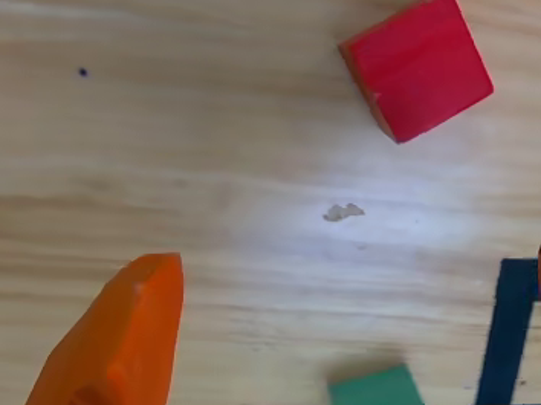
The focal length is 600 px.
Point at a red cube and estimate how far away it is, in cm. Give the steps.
Location: (419, 66)
Endpoints: (364, 98), (472, 38)
Span in the image = sqrt((472 - 364)**2 + (98 - 38)**2) = 124 px
Real span ~ 4.3 cm
Depth = focal length * real span / span in the image = 600 * 4.3 / 124 = 20.8 cm
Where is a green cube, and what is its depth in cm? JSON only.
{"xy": [376, 395], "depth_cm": 28.1}
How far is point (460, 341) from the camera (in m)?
0.291
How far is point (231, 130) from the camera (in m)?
0.253
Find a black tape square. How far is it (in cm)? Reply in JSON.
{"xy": [511, 332], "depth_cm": 29.2}
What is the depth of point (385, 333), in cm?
28.7
